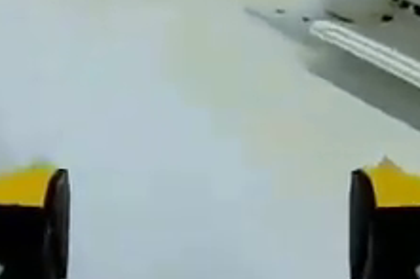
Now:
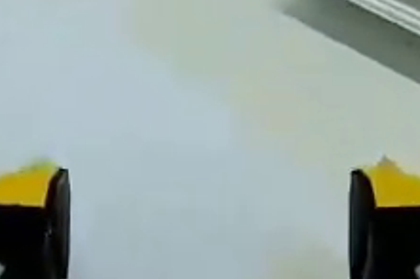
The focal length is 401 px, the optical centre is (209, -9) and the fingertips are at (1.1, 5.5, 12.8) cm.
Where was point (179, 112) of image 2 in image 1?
[205, 164]
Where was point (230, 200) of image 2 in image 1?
[246, 239]
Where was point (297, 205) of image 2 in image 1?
[305, 245]
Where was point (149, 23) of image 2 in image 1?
[179, 80]
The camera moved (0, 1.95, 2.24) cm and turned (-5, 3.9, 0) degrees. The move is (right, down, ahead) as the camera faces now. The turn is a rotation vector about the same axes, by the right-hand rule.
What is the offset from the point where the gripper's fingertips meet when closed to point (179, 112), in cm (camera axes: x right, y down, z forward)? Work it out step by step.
In image 1: (205, 164)
Lens distortion: too large to triangulate
Estimated depth ≈ 19.4 cm
Right of the camera ≈ -1.5 cm
Down from the camera ≈ 6.1 cm
From the fingertips = (right, down, depth) - fingertips = (-1.5, 6.1, 19.4) - (1.1, 5.5, 12.8) = (-2.6, 0.6, 6.6) cm
Would closing now pinch that exact spot? no
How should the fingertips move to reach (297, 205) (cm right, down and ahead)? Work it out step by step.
In image 1: (305, 245)
Lens distortion: too large to triangulate
Estimated depth ≈ 14.3 cm
Right of the camera ≈ 3.6 cm
Down from the camera ≈ 8.7 cm
From the fingertips = (right, down, depth) - fingertips = (3.6, 8.7, 14.3) - (1.1, 5.5, 12.8) = (2.5, 3.2, 1.5) cm
Would closing now pinch that exact spot? no
